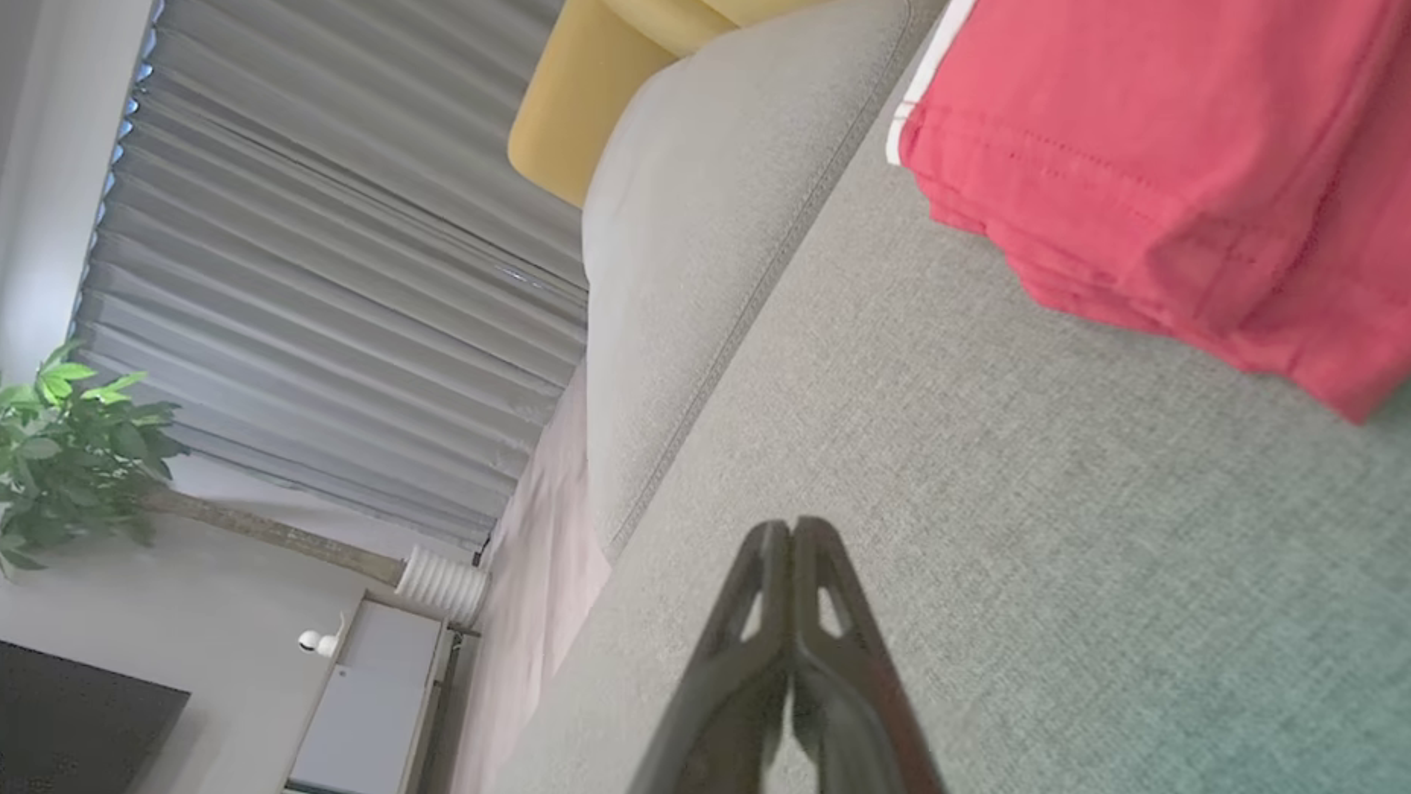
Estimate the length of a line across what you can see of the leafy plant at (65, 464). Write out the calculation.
True size ≈ 76.6 cm
Edges: (28, 570), (98, 375)
Size in the image = √((98 - 28)² + (570 - 375)²) = 207 px
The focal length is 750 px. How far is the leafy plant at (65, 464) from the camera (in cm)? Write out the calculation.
Depth = focal length · true size / size in the image = 750 · 76.6 / 207 = 277.5 cm
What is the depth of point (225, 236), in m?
3.235
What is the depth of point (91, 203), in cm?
304.5
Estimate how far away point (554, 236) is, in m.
3.517
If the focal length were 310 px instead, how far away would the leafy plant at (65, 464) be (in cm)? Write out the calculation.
Depth = focal length · true size / size in the image = 310 · 76.6 / 207 = 114.7 cm
